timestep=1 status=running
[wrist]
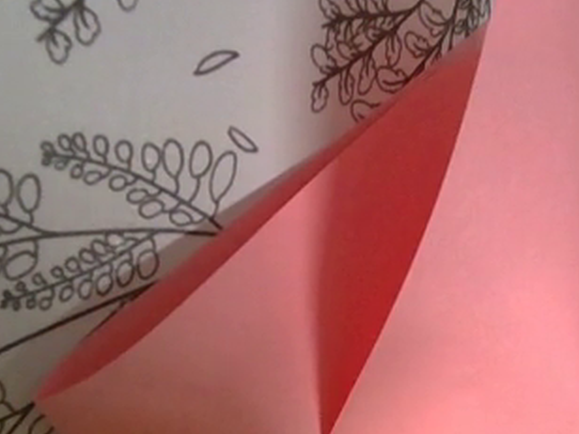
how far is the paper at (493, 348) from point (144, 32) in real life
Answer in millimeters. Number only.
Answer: 55
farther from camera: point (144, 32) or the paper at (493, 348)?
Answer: paper at (493, 348)
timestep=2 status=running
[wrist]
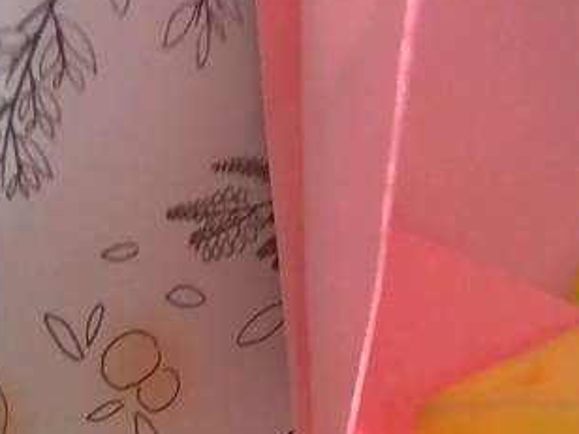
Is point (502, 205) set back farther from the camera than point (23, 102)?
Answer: Yes.
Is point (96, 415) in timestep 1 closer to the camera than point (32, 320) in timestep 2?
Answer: Yes.
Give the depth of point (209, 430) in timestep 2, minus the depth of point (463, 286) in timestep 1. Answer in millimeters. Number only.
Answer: 22
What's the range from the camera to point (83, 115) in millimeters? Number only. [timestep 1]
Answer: 64
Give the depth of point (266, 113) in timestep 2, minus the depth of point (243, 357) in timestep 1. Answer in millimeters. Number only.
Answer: 41
